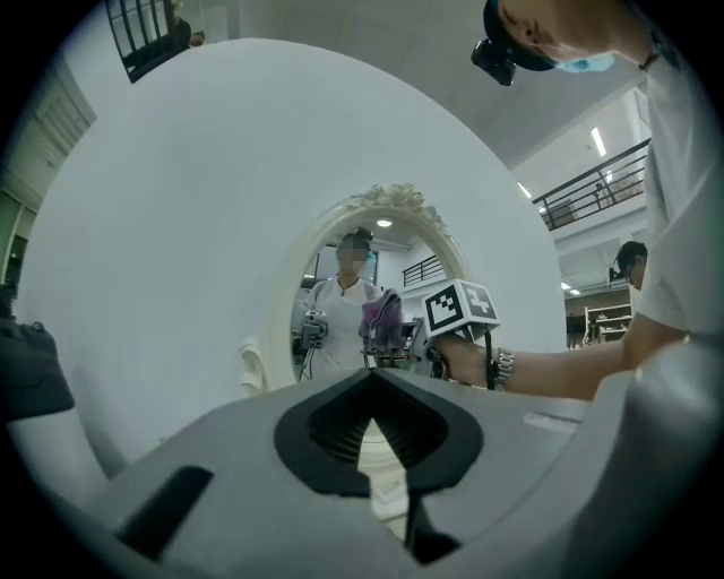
The distance between the lens and the spot at 493,301 is 49.8 centimetres.
Depth comparison of the spot at 233,303 and the spot at 467,252: the farther is the spot at 467,252.
Between the spot at 356,149 and the spot at 430,408, the distance is 58.9 centimetres.
Depth comparison of the spot at 430,408 and the spot at 407,141: the farther is the spot at 407,141.
Seen from the camera, the spot at 356,149 lies at a depth of 42.5 centimetres.
